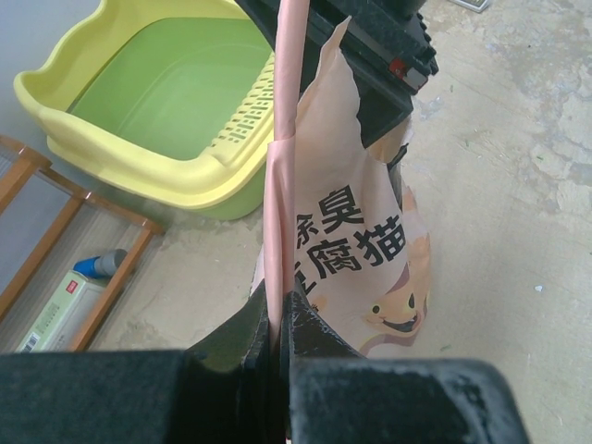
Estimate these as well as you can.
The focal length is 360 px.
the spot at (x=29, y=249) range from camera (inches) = 20
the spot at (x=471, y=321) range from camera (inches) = 12
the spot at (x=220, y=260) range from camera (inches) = 17
